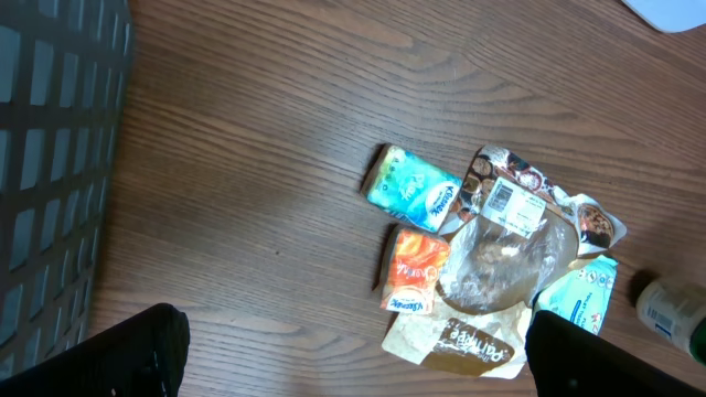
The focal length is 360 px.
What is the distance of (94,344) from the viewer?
0.07m

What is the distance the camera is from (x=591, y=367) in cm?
7.1

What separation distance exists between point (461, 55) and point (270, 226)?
0.23 meters

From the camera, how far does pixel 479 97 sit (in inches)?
13.12

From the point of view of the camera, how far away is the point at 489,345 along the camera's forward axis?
34.3cm

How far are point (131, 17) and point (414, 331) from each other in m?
0.36

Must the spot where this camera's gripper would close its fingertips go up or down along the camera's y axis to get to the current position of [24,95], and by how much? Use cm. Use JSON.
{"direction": "up", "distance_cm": 7.6}

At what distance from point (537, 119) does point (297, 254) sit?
0.27m

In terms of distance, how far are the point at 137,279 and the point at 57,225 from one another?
0.12 metres

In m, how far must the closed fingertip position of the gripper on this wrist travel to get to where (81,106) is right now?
0.20

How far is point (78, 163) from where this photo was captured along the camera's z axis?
21.2 cm

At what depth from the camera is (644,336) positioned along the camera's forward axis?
1.406 feet

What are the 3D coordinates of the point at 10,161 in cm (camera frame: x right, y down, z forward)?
(-13.9, -1.5, 14.4)

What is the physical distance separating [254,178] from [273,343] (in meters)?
0.16

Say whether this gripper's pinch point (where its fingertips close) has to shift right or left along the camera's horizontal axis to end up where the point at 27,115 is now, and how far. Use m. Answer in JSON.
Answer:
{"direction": "left", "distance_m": 0.136}

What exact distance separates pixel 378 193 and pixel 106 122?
207mm

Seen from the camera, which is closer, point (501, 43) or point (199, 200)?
point (199, 200)

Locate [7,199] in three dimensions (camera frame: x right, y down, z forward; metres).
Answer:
(-0.144, 0.000, 0.147)

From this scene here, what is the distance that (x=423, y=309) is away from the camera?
32.7 cm

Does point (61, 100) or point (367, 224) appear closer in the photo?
point (61, 100)

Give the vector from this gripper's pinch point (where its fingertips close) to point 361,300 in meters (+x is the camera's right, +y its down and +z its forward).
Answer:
(0.007, 0.064, 0.254)

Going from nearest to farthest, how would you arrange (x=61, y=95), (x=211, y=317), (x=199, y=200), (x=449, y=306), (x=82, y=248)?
(x=61, y=95) < (x=82, y=248) < (x=199, y=200) < (x=211, y=317) < (x=449, y=306)

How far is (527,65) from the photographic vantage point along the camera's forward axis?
1.105ft

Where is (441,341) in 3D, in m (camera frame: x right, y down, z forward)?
(0.084, 0.137, 0.346)

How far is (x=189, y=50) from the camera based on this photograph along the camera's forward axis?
281mm

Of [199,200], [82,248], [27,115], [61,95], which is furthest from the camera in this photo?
[199,200]

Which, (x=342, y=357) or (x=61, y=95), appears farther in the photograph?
(x=342, y=357)
